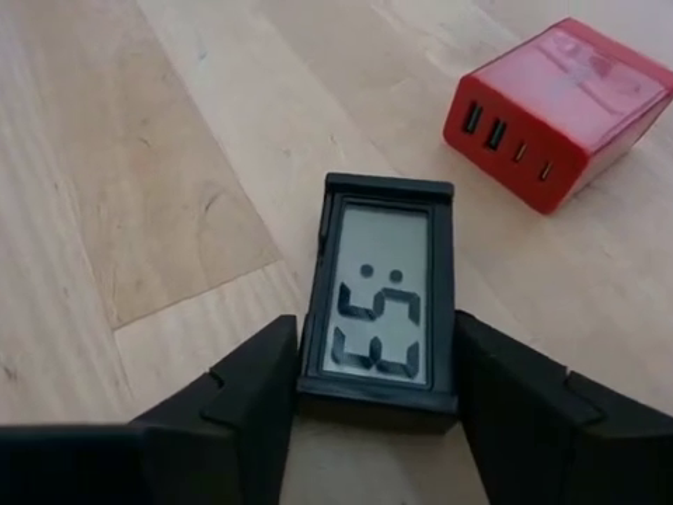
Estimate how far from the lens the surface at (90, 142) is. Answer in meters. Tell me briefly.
0.145 m from the camera.
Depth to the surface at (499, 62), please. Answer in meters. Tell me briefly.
Around 0.141 m.
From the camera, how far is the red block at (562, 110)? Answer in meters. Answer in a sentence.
I'd estimate 0.130 m.
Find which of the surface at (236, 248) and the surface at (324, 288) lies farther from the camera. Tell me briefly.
the surface at (236, 248)
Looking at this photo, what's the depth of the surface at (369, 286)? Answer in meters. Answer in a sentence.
The camera is 0.106 m from the surface at (369, 286).
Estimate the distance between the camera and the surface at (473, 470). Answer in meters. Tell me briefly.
About 0.100 m from the camera.
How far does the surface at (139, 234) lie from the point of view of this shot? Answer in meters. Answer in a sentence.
I'd say 0.127 m.
